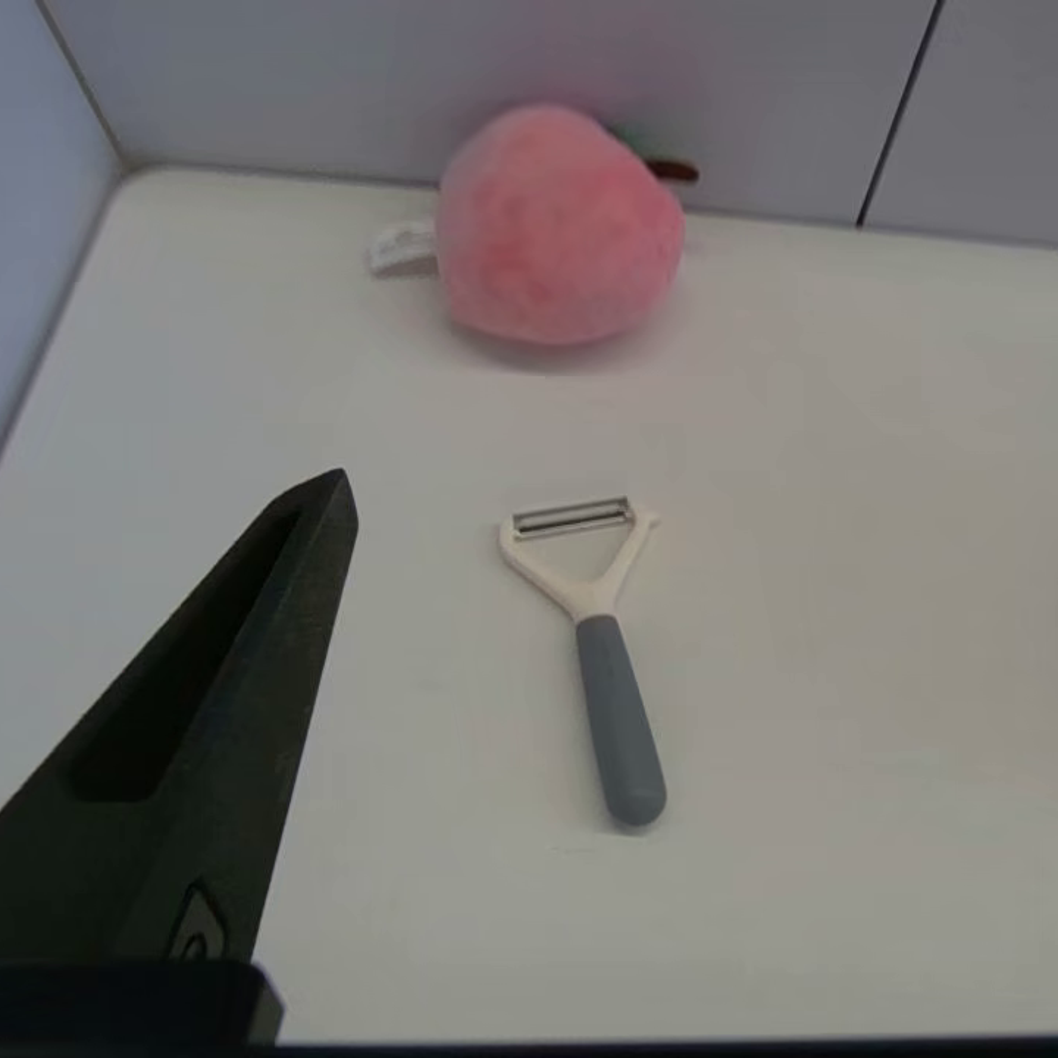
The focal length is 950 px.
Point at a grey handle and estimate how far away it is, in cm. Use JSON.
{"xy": [616, 710], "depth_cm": 37.8}
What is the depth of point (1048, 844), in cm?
38.2
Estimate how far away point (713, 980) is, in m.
0.351
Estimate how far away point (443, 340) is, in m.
0.478
